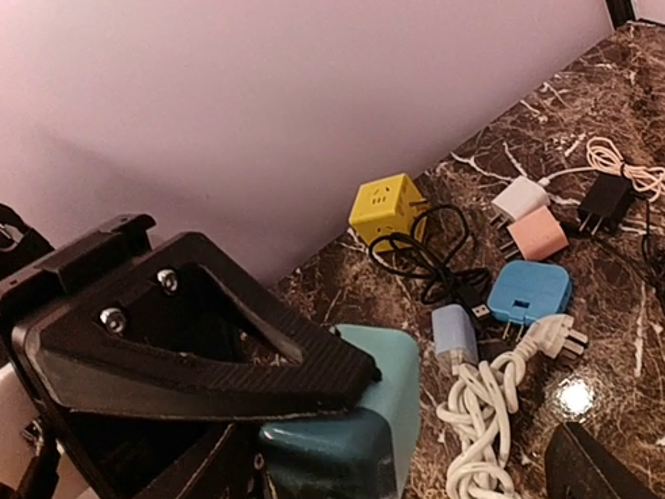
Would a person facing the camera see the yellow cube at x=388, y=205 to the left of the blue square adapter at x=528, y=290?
no
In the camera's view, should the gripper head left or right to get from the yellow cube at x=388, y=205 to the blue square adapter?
right
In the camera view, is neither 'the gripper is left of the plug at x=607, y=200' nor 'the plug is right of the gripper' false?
yes
